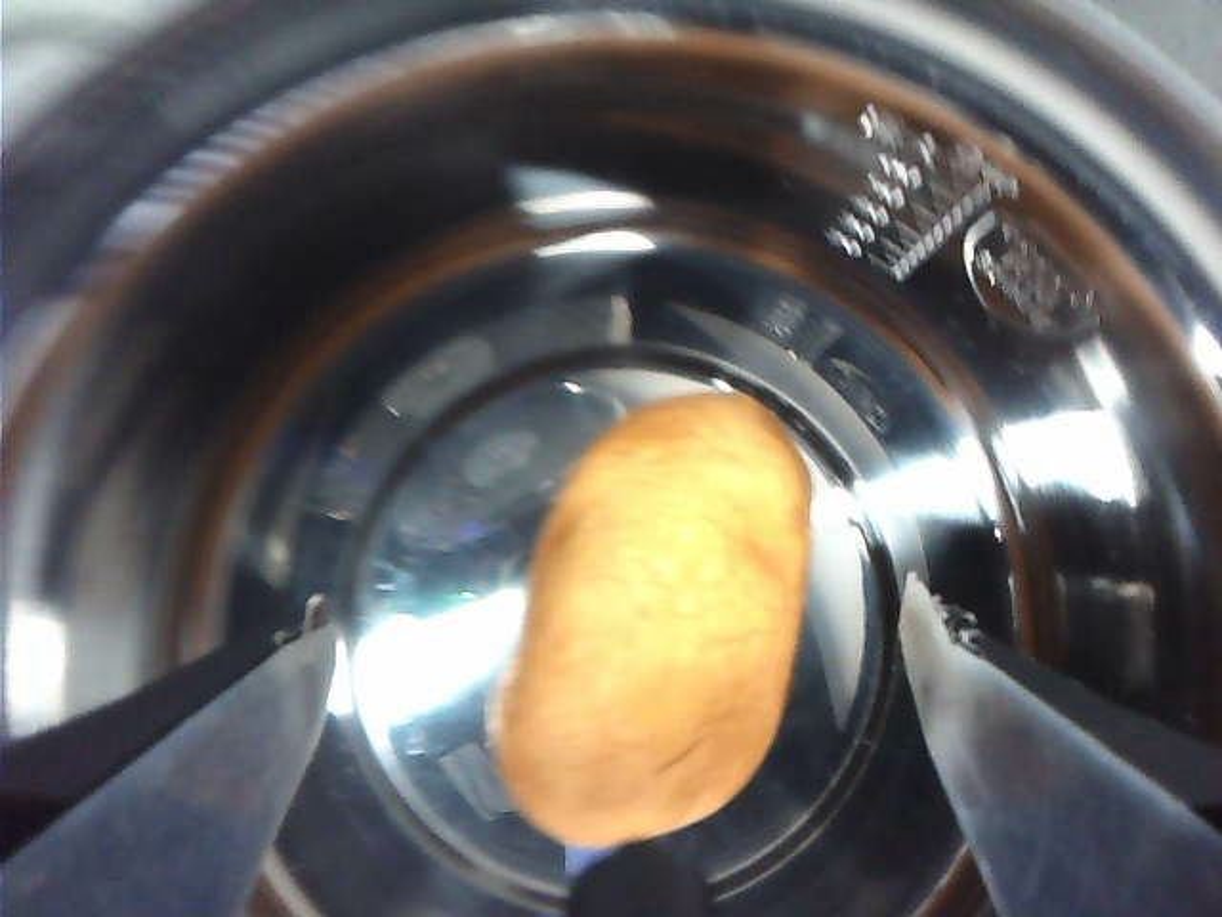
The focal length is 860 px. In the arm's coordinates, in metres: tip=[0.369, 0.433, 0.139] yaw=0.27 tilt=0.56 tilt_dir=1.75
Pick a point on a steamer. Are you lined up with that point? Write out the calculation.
Steamer: at (993, 442)
Spot straight below the gripper: (622, 622)
Offset right in the picture ~ 0.078 m
Offset up in the picture ~ 0.038 m
Picture right, in the arm's axes = (cos(yaw), sin(yaw)) = (cos(0.27), sin(0.27)) = (0.964, 0.267)
Picture up, in the arm's axes = (-sin(yaw), cos(yaw)) = (-0.267, 0.964)
Move = offset right * picture right + offset up * picture up = 0.078 * (0.964, 0.267) + 0.038 * (-0.267, 0.964) = (0.065, 0.057) m
Target = tip + move = (0.369, 0.433) + (0.065, 0.057) = (0.434, 0.490) m
Distance to move = sqrt(0.065**2 + 0.057**2) = 0.086 m
Lined up (within 0.02 m)? 0.086 >= 0.02, so no
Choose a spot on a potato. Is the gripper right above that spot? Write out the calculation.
Potato: at (659, 612)
Spot straight below the gripper: (622, 622)
Offset right in the picture ~ 0.006 m
Offset up in the picture ~ 0.002 m
Picture right, in the arm's axes = (cos(yaw), sin(yaw)) = (cos(0.27), sin(0.27)) = (0.964, 0.267)
Picture up, in the arm's axes = (-sin(yaw), cos(yaw)) = (-0.267, 0.964)
Move = offset right * picture right + offset up * picture up = 0.006 * (0.964, 0.267) + 0.002 * (-0.267, 0.964) = (0.005, 0.004) m
Target = tip + move = (0.369, 0.433) + (0.005, 0.004) = (0.374, 0.437) m
Distance to move = sqrt(0.005**2 + 0.004**2) = 0.006 m
Lined up (within 0.02 m)? 0.006 < 0.02, so yes
